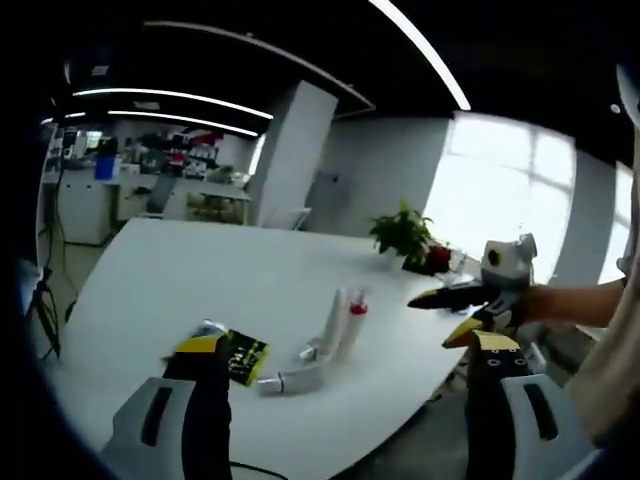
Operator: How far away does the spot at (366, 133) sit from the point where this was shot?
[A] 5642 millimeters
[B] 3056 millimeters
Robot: B
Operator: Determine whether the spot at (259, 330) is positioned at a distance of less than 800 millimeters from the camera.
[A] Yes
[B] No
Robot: A
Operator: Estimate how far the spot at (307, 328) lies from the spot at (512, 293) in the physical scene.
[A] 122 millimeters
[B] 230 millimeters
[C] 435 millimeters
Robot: C
